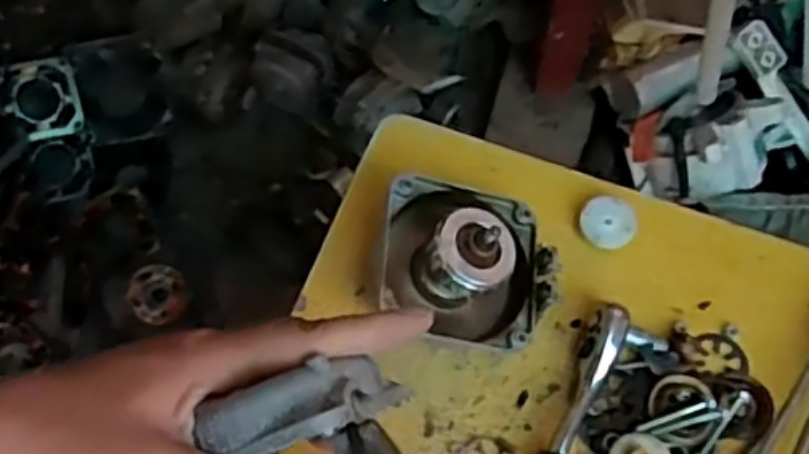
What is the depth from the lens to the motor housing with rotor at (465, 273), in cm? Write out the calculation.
Edges: (375, 248), (556, 293)
Real size across the view ≈ 9.4 cm
Apparent size = √((556 - 375)² + (293 - 248)²) = 187 px
Focal length ≈ 900 px
Distance from the camera = focal length · real size / apparent size = 900 · 9.4 / 187 = 45.2 cm
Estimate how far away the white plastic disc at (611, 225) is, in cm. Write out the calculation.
Edges: (578, 222), (637, 222)
Real size across the view ≈ 3.1 cm
Apparent size = 637 - 578 = 59 px
Distance from the camera = focal length · real size / apparent size = 900 · 3.1 / 59 = 47.3 cm
